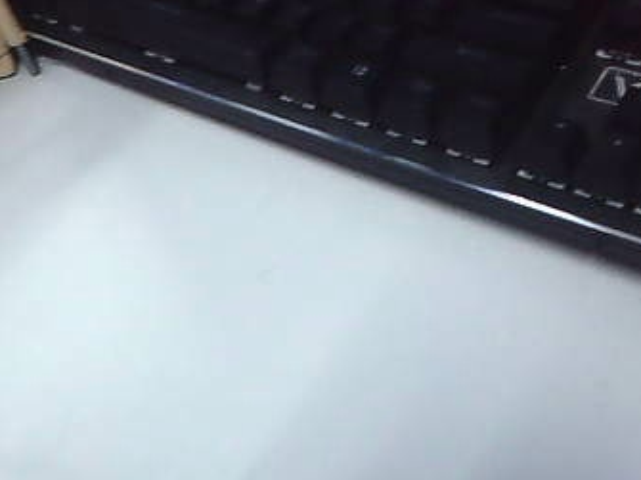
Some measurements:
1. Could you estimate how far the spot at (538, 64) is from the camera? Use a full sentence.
The estimated depth of the spot at (538, 64) from the camera is 0.306 m.
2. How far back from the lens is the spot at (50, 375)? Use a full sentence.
In this image, the depth of the spot at (50, 375) is roughly 0.301 m.
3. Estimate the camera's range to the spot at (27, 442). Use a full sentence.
The spot at (27, 442) lies at roughly 0.284 m from the camera.
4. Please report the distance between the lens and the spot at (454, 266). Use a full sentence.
Along the camera's viewing axis, the spot at (454, 266) is 0.309 m out.
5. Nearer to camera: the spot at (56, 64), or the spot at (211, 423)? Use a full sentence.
Comparing the spot at (56, 64) and the spot at (211, 423), the smaller distance from the camera belongs to the spot at (211, 423).
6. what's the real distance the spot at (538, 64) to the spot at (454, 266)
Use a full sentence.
The estimated distance from the spot at (454, 266) to the spot at (538, 64) is 0.074 m.
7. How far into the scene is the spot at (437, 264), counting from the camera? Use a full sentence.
The spot at (437, 264) has a depth from the camera of 0.311 m.
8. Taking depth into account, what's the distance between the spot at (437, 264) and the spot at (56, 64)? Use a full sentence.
In the real scene, the spot at (437, 264) and the spot at (56, 64) are separated by 0.218 m, point to point.
